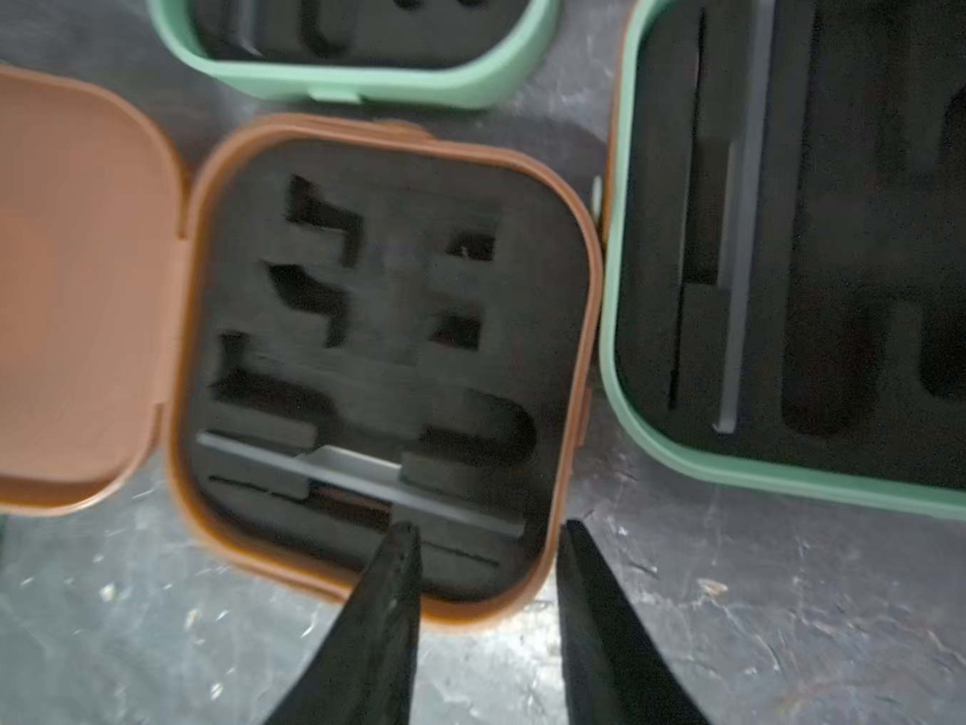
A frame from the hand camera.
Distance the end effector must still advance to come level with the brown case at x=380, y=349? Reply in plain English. The gripper's remaining advance to be level with the brown case at x=380, y=349 is 1.6 inches.
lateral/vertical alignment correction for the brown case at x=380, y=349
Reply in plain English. Aligning the claw with the brown case at x=380, y=349 in the tool frame takes 1.2 inches left and 0.8 inches up.
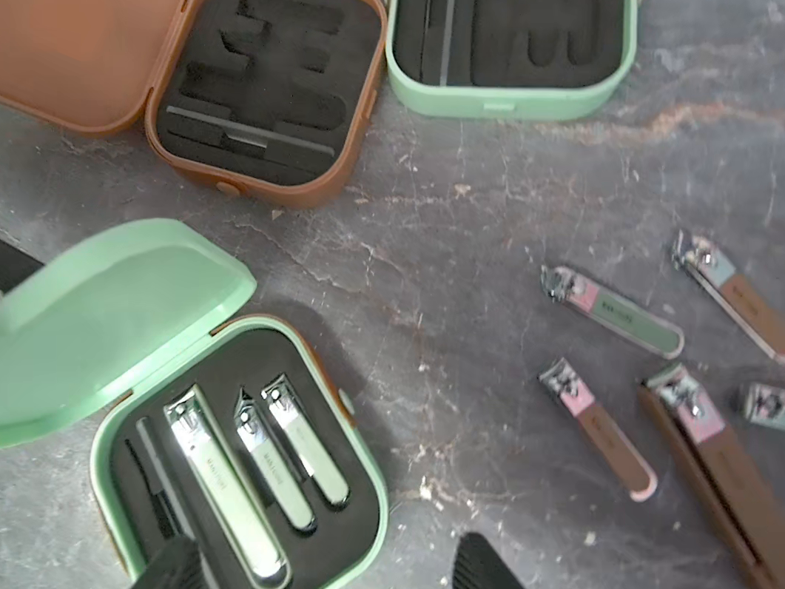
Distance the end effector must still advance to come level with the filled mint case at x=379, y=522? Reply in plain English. The gripper's remaining advance to be level with the filled mint case at x=379, y=522 is 3.3 inches.
